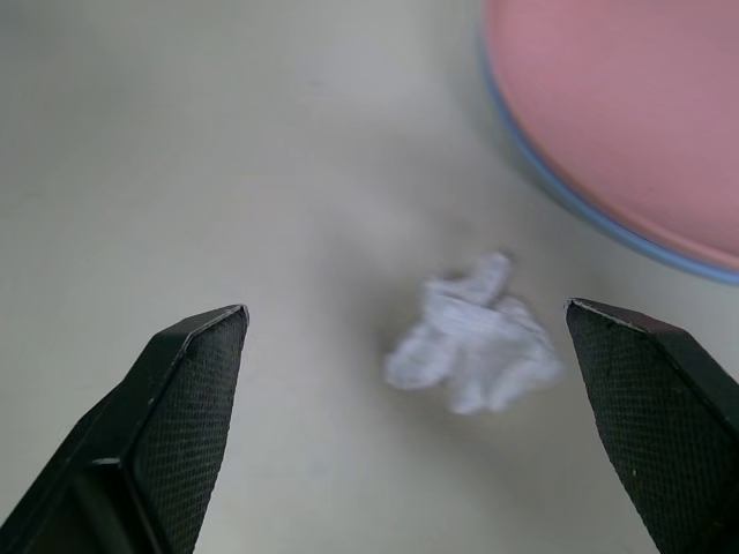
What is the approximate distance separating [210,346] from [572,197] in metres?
0.138

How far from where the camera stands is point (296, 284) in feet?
0.575

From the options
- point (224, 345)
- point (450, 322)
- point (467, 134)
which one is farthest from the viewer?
point (467, 134)

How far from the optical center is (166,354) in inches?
2.72

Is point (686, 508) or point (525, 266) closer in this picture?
point (686, 508)

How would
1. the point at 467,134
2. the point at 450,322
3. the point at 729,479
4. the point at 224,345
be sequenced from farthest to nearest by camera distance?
1. the point at 467,134
2. the point at 450,322
3. the point at 224,345
4. the point at 729,479

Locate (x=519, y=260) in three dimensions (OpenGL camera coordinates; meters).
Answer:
(0.059, 0.006, -0.171)

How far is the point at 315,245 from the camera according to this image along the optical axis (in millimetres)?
181

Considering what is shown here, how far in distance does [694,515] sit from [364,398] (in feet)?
0.348

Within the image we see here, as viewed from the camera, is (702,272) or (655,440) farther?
(702,272)

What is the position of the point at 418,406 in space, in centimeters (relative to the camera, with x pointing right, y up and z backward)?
(1.9, -4.4, -15.5)

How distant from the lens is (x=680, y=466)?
2.53 inches

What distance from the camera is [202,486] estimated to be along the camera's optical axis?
0.242ft

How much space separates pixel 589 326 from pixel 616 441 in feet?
0.073

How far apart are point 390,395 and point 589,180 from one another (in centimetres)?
10.7

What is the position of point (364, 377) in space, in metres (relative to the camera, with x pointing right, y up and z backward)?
(0.000, -0.036, -0.160)

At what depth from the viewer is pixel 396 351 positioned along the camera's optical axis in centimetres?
15.8

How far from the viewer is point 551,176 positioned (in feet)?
0.547

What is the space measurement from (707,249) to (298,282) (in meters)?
0.141

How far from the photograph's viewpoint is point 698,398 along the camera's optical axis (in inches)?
2.41

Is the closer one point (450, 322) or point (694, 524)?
point (694, 524)

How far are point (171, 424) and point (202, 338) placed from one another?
1.7 centimetres

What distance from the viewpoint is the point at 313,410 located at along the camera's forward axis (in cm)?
15.5
